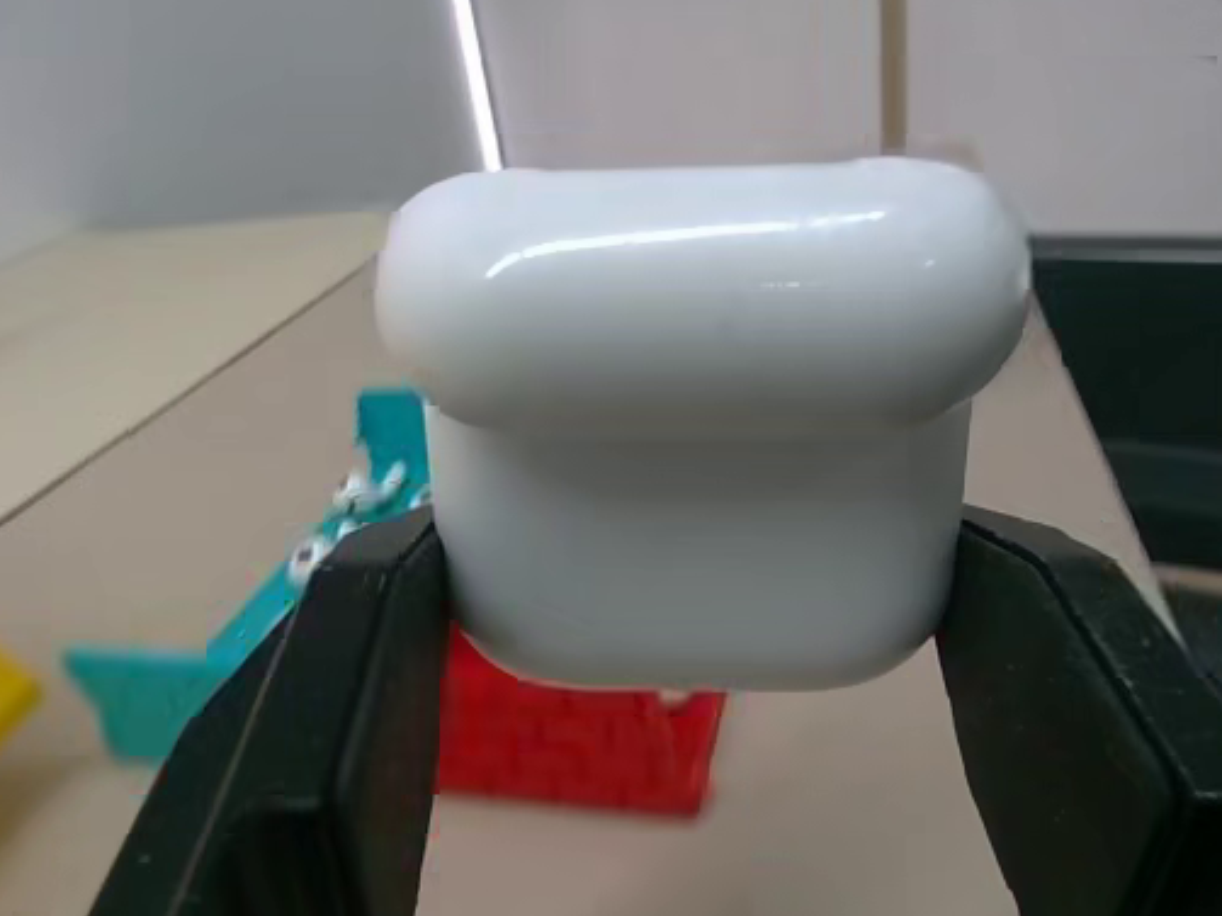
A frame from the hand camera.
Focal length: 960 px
How wide does the hand have to open to take the glossy white rounded-rectangle plastic case at (705, 421) in cm? Digits only. 4.7
What's the depth to the glossy white rounded-rectangle plastic case at (705, 421) in cm? Digits only. 7.4
